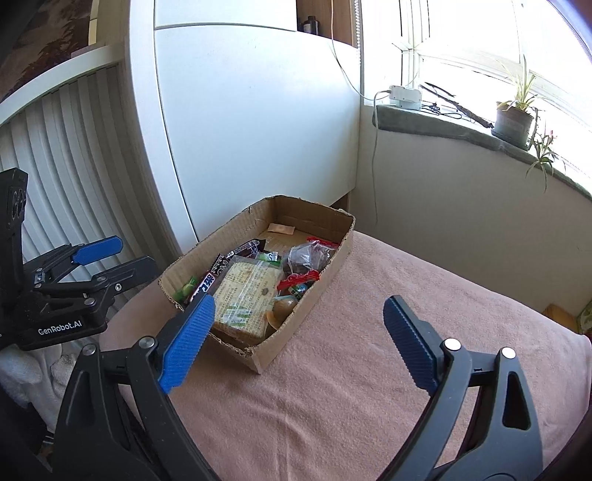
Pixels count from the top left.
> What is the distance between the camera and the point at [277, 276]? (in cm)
28.1 cm
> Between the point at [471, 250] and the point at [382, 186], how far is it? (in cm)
38.9 cm
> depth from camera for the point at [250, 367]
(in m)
0.207 m
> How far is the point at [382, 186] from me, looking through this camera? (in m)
0.745 m
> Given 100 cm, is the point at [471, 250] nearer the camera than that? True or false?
True
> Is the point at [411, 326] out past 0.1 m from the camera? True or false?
False
